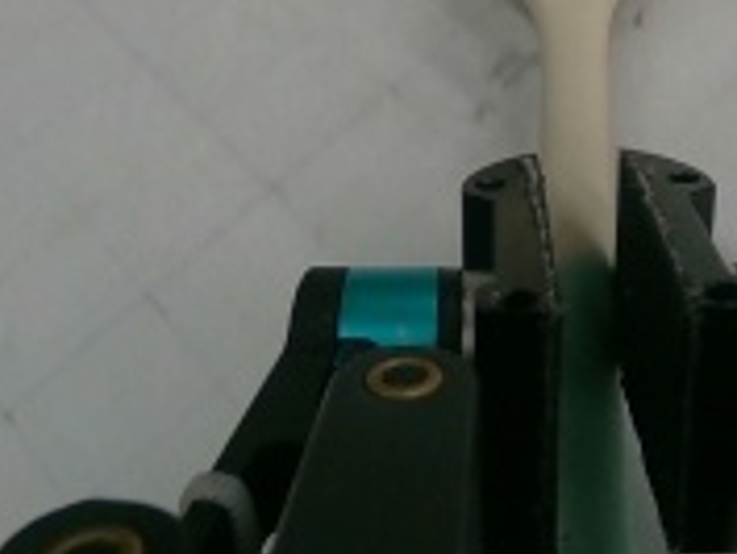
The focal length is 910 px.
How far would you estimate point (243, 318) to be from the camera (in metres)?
0.131

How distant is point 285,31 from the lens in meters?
0.152

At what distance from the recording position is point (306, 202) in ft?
0.448

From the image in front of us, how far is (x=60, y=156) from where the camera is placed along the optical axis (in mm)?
152

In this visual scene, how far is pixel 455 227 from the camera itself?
0.422 feet

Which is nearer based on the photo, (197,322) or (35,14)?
(197,322)

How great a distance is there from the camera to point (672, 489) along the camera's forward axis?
7.6 centimetres

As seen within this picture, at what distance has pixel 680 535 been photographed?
0.249 feet

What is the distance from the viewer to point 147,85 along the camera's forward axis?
154 mm

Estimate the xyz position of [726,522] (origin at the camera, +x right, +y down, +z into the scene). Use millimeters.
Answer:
(30, 21, 75)

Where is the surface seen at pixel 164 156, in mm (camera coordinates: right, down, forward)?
(-32, -19, 147)

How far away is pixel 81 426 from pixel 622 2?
10.1cm

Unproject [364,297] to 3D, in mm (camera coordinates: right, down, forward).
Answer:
(0, 2, 81)

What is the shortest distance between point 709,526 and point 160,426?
7.6 cm

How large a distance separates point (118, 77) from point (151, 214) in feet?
0.098

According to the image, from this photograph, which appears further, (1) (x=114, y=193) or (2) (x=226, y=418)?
(1) (x=114, y=193)

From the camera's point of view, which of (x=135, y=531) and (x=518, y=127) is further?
(x=518, y=127)

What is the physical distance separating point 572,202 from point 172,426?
0.062 m

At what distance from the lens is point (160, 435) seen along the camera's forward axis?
127mm

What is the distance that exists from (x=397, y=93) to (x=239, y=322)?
4.3 centimetres

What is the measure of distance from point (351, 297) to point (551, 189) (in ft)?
0.110

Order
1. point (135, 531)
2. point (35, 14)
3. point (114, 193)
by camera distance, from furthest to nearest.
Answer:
point (35, 14), point (114, 193), point (135, 531)

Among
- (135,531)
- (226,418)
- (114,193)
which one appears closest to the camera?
(135,531)
